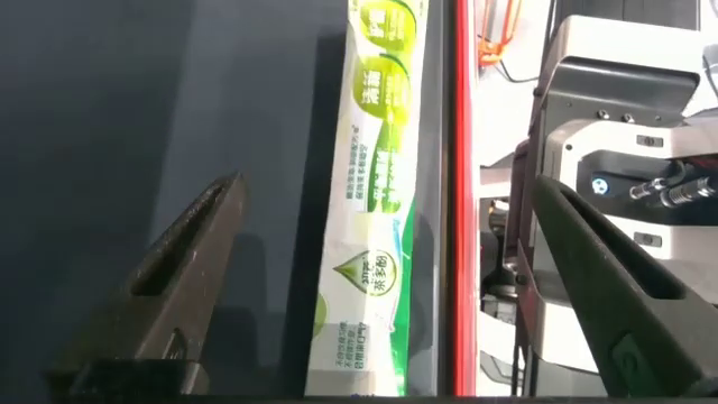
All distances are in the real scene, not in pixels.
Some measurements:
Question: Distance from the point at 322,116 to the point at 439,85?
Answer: ~7.2cm.

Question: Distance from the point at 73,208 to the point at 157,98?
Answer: ~7.5cm.

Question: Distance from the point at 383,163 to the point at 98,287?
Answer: ~15.6cm.

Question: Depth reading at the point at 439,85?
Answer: ~22.0cm.

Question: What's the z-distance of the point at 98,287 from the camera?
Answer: ~18.5cm.

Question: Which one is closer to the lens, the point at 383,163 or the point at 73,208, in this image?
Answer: The point at 383,163.

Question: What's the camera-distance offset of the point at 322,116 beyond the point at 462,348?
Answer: ~2.9cm.

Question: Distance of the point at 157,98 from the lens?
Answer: ~21.2cm.

